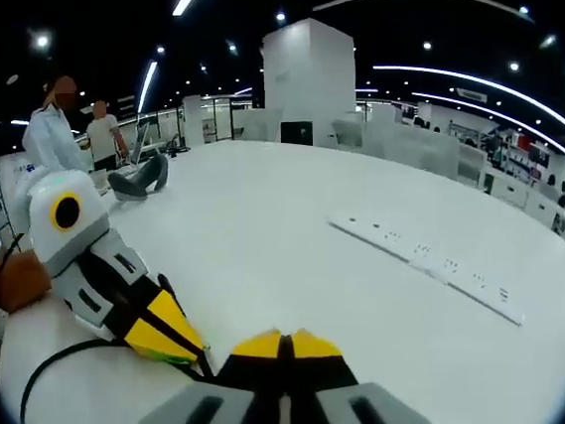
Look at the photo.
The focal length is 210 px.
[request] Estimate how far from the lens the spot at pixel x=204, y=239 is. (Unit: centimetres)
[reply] Depth: 25.1 cm.
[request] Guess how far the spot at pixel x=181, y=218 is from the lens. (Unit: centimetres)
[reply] Roughly 31.0 cm from the viewpoint.
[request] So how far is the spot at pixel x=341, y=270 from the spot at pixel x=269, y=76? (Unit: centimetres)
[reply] My estimate is 323.5 cm.
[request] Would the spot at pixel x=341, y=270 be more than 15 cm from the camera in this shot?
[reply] yep
